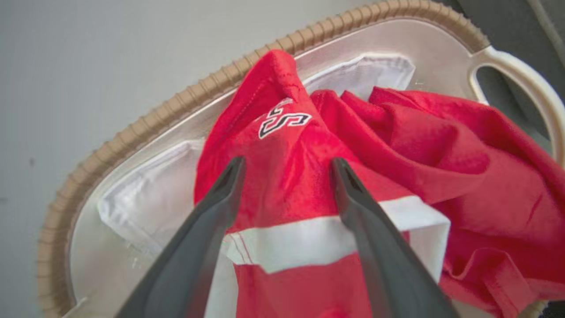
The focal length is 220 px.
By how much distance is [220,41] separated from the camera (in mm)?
260

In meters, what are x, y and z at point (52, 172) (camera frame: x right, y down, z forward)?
(-0.278, 0.005, 0.245)

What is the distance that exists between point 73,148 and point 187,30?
20.1 cm

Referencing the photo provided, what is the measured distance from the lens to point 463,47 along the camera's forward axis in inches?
6.17

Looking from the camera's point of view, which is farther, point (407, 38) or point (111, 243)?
point (407, 38)

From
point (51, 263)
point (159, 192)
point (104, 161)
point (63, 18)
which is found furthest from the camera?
point (63, 18)

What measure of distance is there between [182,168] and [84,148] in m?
0.188

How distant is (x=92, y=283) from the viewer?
0.114 m

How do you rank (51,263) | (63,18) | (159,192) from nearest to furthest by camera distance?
1. (51,263)
2. (159,192)
3. (63,18)

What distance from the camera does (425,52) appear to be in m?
0.176

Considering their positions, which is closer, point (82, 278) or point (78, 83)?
point (82, 278)

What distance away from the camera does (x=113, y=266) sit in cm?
12.8

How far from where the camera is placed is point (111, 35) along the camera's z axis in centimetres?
25.9

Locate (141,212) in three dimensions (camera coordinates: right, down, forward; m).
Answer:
(-0.100, 0.031, 0.151)

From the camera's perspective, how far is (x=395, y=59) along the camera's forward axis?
0.184m

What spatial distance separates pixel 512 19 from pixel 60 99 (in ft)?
1.806

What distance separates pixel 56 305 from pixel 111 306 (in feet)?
0.094

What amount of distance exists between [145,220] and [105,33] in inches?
10.35

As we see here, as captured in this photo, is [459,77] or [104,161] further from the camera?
[459,77]

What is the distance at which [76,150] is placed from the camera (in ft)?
0.816

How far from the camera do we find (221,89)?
137 millimetres

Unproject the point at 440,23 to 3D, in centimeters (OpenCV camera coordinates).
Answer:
(11.9, -11.0, 15.6)

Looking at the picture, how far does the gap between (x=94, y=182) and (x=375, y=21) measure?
8.43 inches
